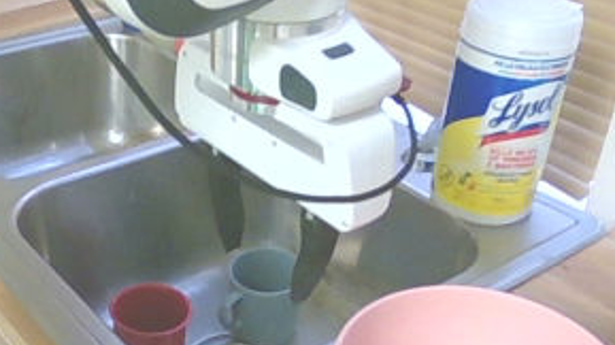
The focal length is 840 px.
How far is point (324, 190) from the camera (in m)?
0.54
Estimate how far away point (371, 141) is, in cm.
51.2
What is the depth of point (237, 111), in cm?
59.5
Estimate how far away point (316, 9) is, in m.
0.50
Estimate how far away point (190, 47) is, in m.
0.61
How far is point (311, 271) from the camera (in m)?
0.61
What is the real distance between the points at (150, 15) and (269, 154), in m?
0.17
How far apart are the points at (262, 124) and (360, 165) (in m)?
0.09
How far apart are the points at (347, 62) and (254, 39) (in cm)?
5.9
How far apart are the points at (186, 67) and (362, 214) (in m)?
0.19
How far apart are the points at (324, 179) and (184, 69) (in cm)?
15.9
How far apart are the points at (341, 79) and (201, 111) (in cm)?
16.1
